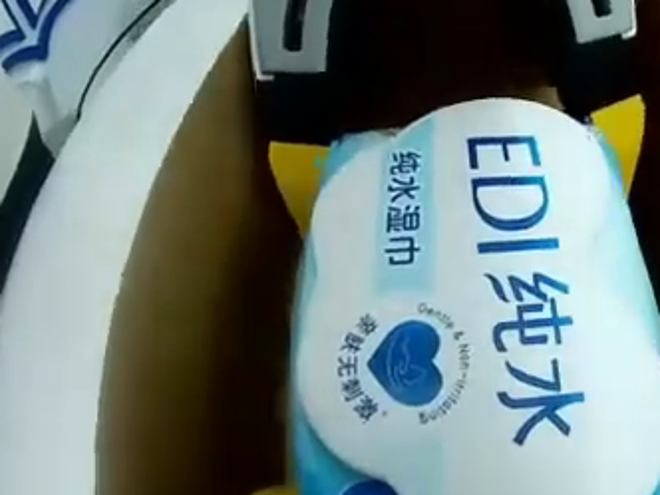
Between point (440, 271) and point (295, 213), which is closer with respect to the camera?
point (440, 271)

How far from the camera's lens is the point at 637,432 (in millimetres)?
55

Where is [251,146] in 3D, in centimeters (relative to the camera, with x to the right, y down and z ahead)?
(-2.7, -3.3, 13.6)

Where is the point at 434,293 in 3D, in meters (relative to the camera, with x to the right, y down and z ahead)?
(0.020, 0.009, 0.080)

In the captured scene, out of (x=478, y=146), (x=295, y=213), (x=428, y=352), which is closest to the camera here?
(x=428, y=352)

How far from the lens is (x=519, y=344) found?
0.069m

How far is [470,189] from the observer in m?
0.090

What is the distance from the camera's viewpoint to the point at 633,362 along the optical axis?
62 mm

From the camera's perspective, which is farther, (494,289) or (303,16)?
(303,16)

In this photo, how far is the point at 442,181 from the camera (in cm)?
9.4

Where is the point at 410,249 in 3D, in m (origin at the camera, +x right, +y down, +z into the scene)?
(0.017, 0.000, 0.087)

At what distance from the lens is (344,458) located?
71mm

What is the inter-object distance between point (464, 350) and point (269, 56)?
0.102 m

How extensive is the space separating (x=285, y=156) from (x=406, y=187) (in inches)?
2.01

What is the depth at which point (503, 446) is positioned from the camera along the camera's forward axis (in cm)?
6.0

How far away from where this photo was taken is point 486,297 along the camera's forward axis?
0.247ft

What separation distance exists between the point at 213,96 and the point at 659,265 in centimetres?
16.3

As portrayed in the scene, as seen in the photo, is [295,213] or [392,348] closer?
[392,348]

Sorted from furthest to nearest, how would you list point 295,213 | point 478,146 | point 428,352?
point 295,213 → point 478,146 → point 428,352

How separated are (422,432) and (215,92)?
103 mm

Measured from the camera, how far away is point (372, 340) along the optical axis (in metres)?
0.079

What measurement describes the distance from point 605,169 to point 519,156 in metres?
0.023

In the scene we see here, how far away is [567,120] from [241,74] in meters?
0.098
